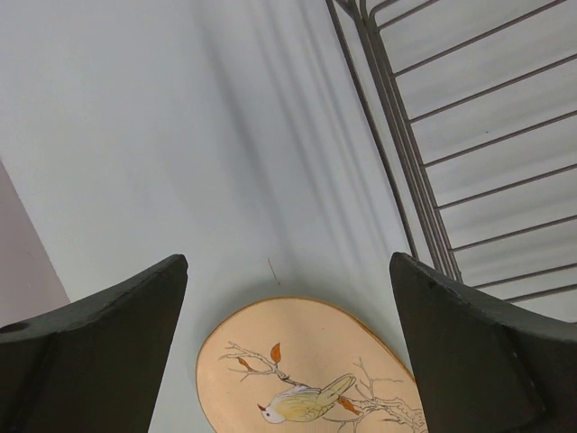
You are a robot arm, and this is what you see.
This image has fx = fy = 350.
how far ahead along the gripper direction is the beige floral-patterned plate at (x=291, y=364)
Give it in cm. 1.8 cm from the fingertips.
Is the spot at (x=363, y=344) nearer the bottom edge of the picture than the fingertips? Yes.
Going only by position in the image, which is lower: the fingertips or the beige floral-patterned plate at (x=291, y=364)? The beige floral-patterned plate at (x=291, y=364) is lower in the image.
